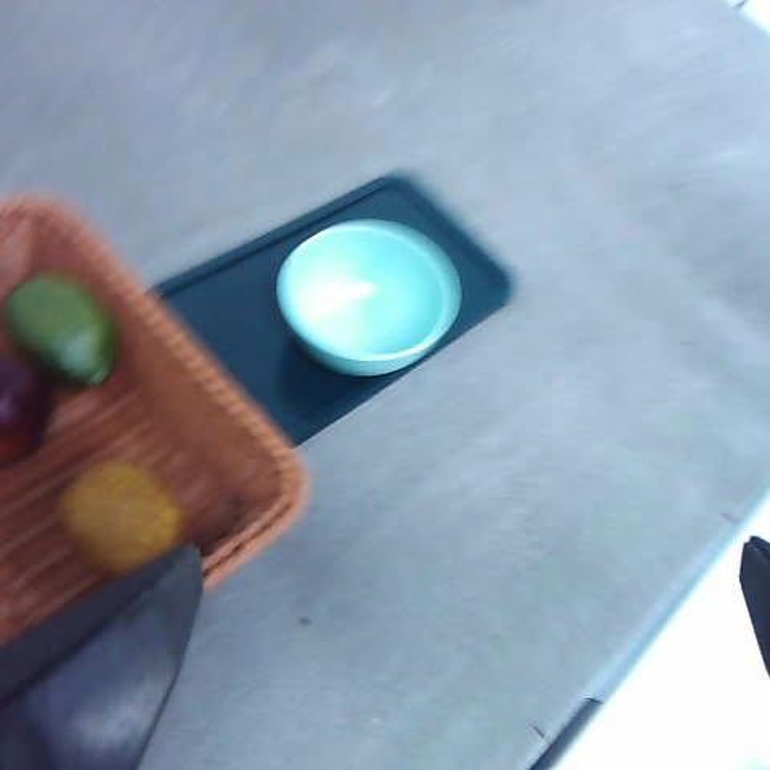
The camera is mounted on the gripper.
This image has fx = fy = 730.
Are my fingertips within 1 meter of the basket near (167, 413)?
yep

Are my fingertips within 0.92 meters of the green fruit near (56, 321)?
yep

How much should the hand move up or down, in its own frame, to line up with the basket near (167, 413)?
down: 0.113 meters

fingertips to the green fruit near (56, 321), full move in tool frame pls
left: 0.254 meters, down: 0.048 meters and forward: 0.324 meters

